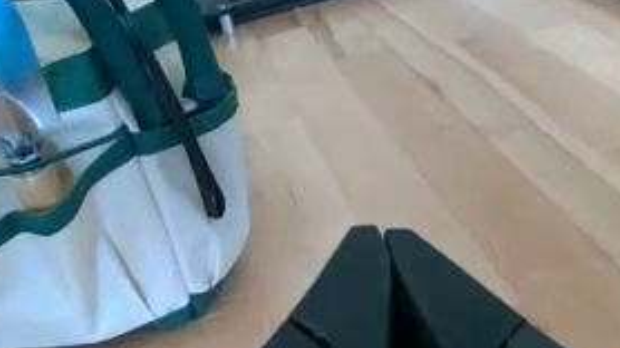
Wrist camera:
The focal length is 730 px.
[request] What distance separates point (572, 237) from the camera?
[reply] Approximately 13.6 inches.
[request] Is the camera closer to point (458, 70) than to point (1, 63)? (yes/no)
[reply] No
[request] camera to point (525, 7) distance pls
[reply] Roughly 23.6 inches.
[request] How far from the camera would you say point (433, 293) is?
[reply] Somewhere near 3.3 inches.
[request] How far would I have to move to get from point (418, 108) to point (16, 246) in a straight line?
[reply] About 11.2 inches apart.
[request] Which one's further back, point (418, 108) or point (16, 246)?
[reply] Point (418, 108) is farther.
